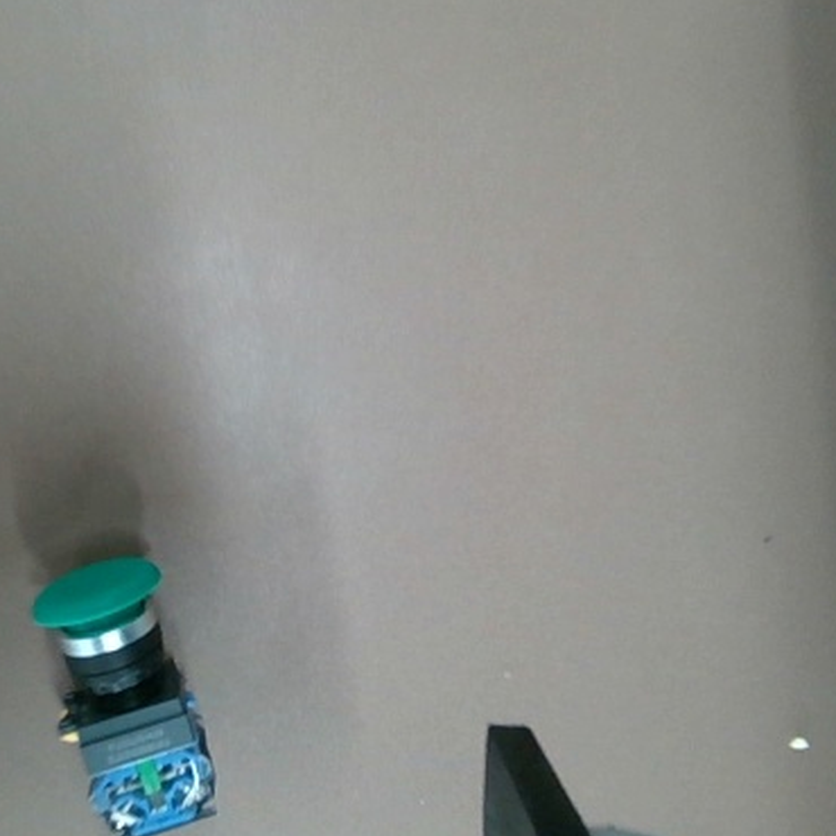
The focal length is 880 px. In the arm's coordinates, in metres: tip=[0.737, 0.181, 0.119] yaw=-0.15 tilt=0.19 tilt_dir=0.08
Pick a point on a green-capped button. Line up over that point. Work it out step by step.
Green-capped button: pixel (100, 595)
Where the gripper would land: (187, 587)
Offset right in the image ~ -0.026 m
Offset up in the image ~ 0.006 m
Image right, in the arm's axes = (cos(yaw), sin(yaw)) = (cos(-0.15), sin(-0.15)) = (0.989, -0.149)
Image up, in the arm's axes = (-sin(yaw), cos(yaw)) = (0.149, 0.989)
Move = offset right * image right + offset up * image up = -0.026 * (0.989, -0.149) + 0.006 * (0.149, 0.989) = (-0.025, 0.010) m
Target = tip + move = (0.737, 0.181) + (-0.025, 0.010) = (0.712, 0.191) m
Distance to move = sqrt((-0.025)**2 + 0.010**2) = 0.027 m
Lined up before the move (within 0.02 m)? 0.027 >= 0.02, so no
